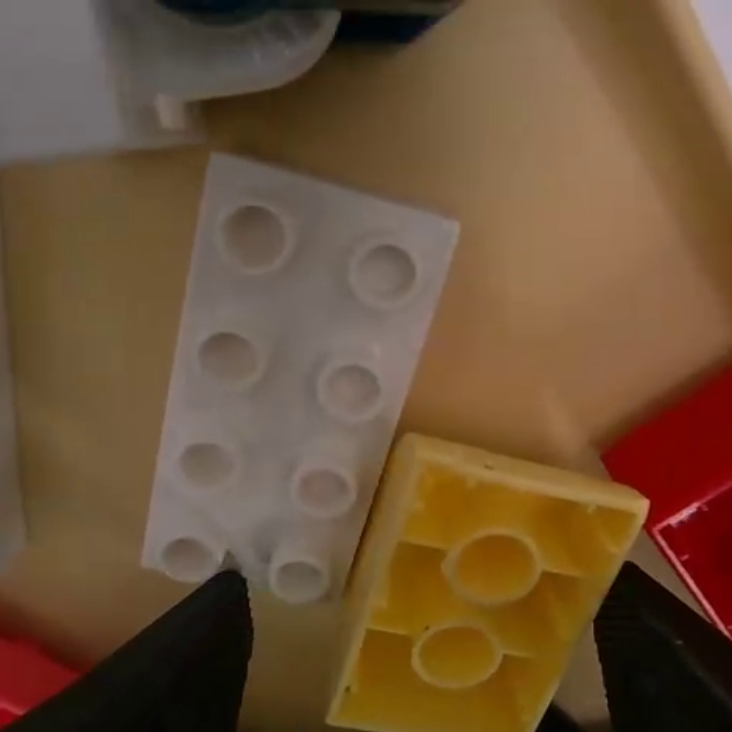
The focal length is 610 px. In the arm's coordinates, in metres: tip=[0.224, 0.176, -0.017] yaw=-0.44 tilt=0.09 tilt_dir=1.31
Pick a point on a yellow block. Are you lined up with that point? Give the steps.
Yellow block: at (460, 653)
Going straight down, the gripper lands at: (426, 600)
Gap right in the image ≈ 0.005 m
Gap up in the image ≈ 0.000 m
Image right, in the arm's axes = (cos(yaw), sin(yaw)) = (cos(-0.44), sin(-0.44)) = (0.905, -0.426)
Image up, in the arm's axes = (-sin(yaw), cos(yaw)) = (0.426, 0.905)
Move = gap right · image right + gap up · image up = 0.005 · (0.905, -0.426) + 0.000 · (0.426, 0.905) = (0.005, -0.002) m
Goal = tip + move = (0.224, 0.176) + (0.005, -0.002) = (0.229, 0.174) m
Distance to move = √(0.005² + (-0.002)²) = 0.005 m
Lined up (within 0.02 m)? 0.005 < 0.02, so yes
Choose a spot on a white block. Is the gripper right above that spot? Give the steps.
White block: at (285, 366)
Going straight down, the gripper lands at: (426, 600)
Gap right in the image ≈ -0.017 m
Gap up in the image ≈ 0.039 m
Image right, in the arm's axes = (cos(yaw), sin(yaw)) = (cos(-0.44), sin(-0.44)) = (0.905, -0.426)
Image up, in the arm's axes = (-sin(yaw), cos(yaw)) = (0.426, 0.905)
Move = gap right · image right + gap up · image up = -0.017 · (0.905, -0.426) + 0.039 · (0.426, 0.905) = (0.001, 0.043) m
Goal = tip + move = (0.224, 0.176) + (0.001, 0.043) = (0.225, 0.219) m
Distance to move = √(0.001² + 0.043²) = 0.043 m
Lined up (within 0.02 m)? 0.043 ≥ 0.02, so no
